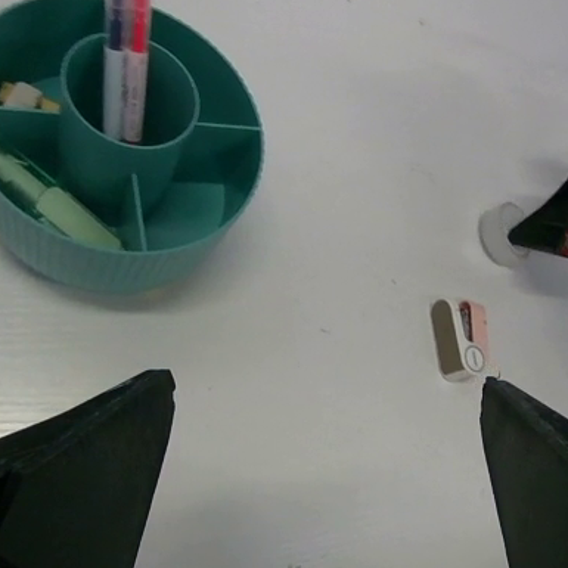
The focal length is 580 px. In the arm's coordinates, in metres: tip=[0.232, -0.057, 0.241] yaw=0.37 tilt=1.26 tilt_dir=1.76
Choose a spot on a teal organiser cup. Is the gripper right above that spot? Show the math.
Teal organiser cup: at (194, 170)
Spot straight below the gripper: (153, 461)
Error right in the image ≈ -0.004 m
Error up in the image ≈ 0.169 m
Image right, in the arm's axes = (cos(yaw), sin(yaw)) = (cos(0.37), sin(0.37)) = (0.932, 0.362)
Image up, in the arm's axes = (-sin(yaw), cos(yaw)) = (-0.362, 0.932)
Move = error right × image right + error up × image up = -0.004 × (0.932, 0.362) + 0.169 × (-0.362, 0.932) = (-0.065, 0.156) m
Goal = tip + move = (0.232, -0.057) + (-0.065, 0.156) = (0.167, 0.099) m
Length of the move = √((-0.065)² + 0.156²) = 0.169 m
Lined up (within 0.02 m)? 0.169 ≥ 0.02, so no
